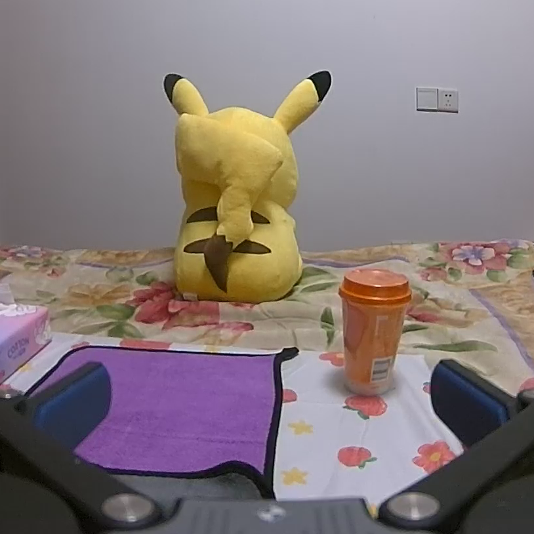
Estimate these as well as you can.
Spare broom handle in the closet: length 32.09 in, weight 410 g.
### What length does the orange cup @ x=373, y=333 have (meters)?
0.148

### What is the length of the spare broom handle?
32.09 in

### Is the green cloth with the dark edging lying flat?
The cloth is purple, not green, and lies mostly flat.

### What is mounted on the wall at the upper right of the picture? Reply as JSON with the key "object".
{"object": "light switch and power socket"}

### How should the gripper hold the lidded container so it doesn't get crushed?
Gently, around its sides, keeping it upright.

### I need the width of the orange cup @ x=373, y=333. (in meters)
0.067

